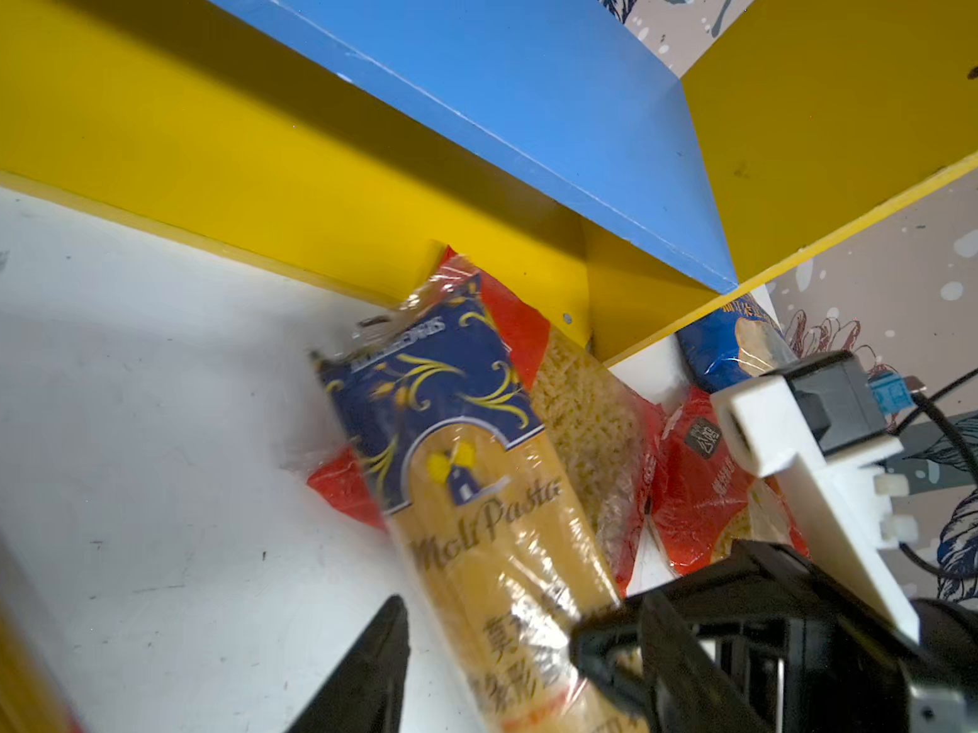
Give the horizontal offset in the image from the fingertips to the inner red pack near <602, 423>. Use metres.
=> right by 0.060 m
what depth is the inner red pack near <602, 423> at
Use metres.
=> 0.303 m
